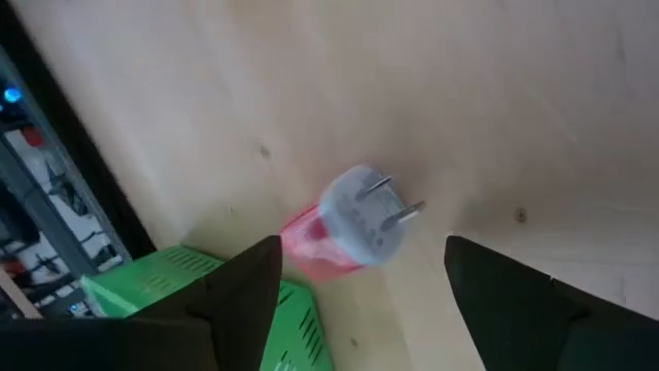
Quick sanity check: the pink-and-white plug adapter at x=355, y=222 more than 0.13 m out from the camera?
no
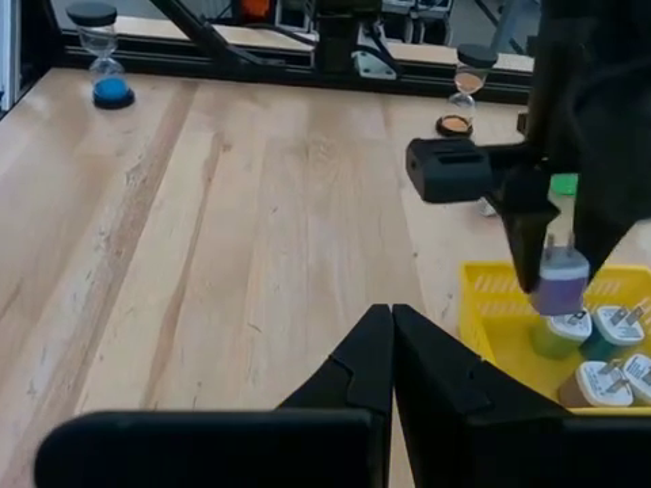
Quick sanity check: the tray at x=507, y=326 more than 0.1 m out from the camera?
yes
